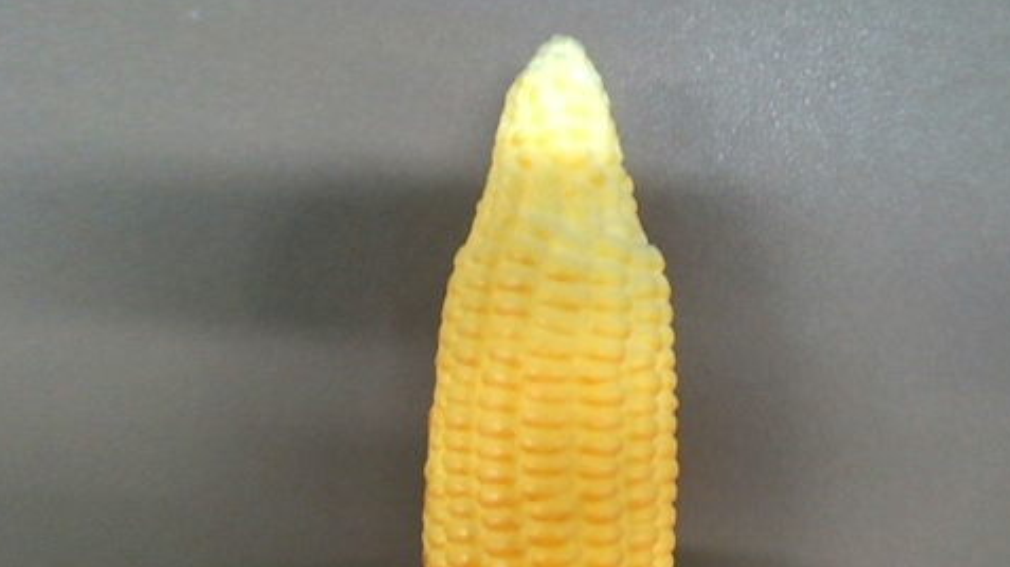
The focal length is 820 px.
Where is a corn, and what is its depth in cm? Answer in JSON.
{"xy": [549, 470], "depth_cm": 13.1}
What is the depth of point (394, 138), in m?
0.160
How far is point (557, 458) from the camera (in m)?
0.131
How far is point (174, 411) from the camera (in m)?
0.172
